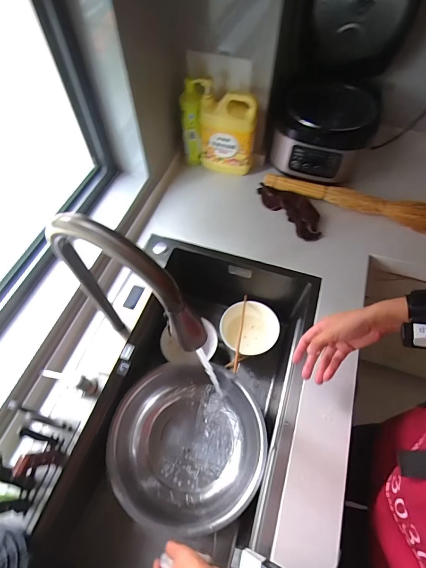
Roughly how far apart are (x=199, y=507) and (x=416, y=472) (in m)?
0.45

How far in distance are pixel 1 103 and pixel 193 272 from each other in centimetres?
56.1

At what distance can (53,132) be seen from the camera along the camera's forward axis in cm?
72.8

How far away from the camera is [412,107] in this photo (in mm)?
908

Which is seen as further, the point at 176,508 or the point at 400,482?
the point at 176,508

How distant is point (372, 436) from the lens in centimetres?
89.5

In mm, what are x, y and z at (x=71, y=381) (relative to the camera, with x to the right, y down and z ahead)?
(-270, 184, 610)

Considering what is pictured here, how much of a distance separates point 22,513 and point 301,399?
0.51 metres

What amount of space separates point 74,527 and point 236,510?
316mm

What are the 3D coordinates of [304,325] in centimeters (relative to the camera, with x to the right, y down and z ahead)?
(21.0, 9.5, 73.8)

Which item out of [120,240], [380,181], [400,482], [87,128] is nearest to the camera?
[120,240]

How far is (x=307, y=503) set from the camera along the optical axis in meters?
0.53

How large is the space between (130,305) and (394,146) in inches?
34.63

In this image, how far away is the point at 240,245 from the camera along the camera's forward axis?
31.92 inches

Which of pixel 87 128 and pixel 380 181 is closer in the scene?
pixel 87 128

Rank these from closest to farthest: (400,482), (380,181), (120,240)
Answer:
(120,240)
(400,482)
(380,181)

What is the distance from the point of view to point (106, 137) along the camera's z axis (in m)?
0.74

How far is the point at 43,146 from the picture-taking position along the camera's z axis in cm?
74.8

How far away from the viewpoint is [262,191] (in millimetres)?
889

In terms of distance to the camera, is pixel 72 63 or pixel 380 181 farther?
pixel 380 181

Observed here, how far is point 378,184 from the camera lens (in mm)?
1019

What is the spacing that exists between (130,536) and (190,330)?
1.689 ft

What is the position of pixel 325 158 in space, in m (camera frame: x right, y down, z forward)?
(0.280, -0.314, 0.801)
